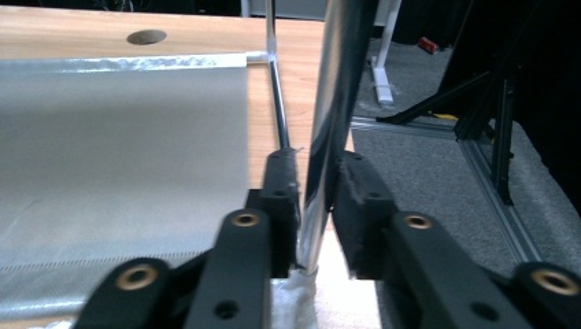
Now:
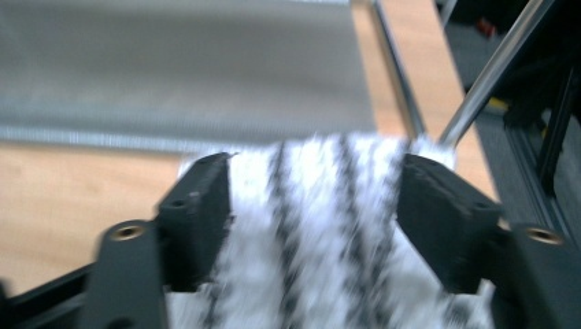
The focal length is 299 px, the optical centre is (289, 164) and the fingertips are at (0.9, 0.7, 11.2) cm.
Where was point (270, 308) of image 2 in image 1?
out of view
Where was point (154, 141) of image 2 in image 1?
out of view
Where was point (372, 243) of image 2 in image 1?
out of view
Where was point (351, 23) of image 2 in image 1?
[245, 92]
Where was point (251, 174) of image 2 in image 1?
out of view
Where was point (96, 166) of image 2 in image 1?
out of view
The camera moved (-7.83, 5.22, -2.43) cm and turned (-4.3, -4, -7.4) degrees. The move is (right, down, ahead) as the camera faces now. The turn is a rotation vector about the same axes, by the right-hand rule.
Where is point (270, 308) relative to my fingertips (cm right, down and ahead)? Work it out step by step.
Match in image 1: out of view, so can't triangulate
Estimated depth ~ 12.9 cm
Right of the camera = (x - centre x) * depth / focal length = (270 - 289) * 12.9 / 299 = -0.8 cm
Down from the camera = (y - centre y) * depth / focal length = (308 - 164) * 12.9 / 299 = 6.2 cm
Offset = (right, down, depth) - fingertips = (-0.8, 6.2, 12.9) - (0.9, 0.7, 11.2) = (-1.7, 5.5, 1.7) cm
Between the fingers? no
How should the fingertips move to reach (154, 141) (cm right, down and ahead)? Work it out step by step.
Match in image 1: out of view, so can't triangulate
Estimated depth ~ 18.9 cm
Right of the camera = (x - centre x) * depth / focal length = (154 - 289) * 18.9 / 299 = -8.5 cm
Down from the camera = (y - centre y) * depth / focal length = (141 - 164) * 18.9 / 299 = -1.5 cm
Offset = (right, down, depth) - fingertips = (-8.5, -1.5, 18.9) - (0.9, 0.7, 11.2) = (-9.4, -2.2, 7.7) cm
Between the fingers? no
